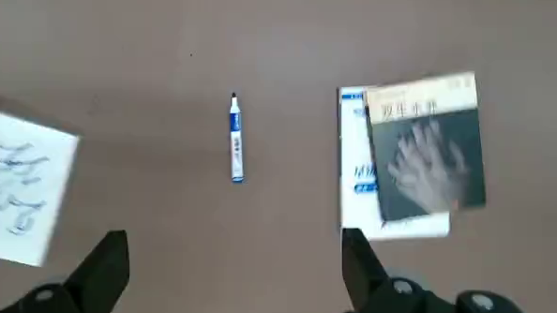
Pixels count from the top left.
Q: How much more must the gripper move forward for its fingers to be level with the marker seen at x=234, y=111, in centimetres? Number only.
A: 39.1
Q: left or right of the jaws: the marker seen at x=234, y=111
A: left
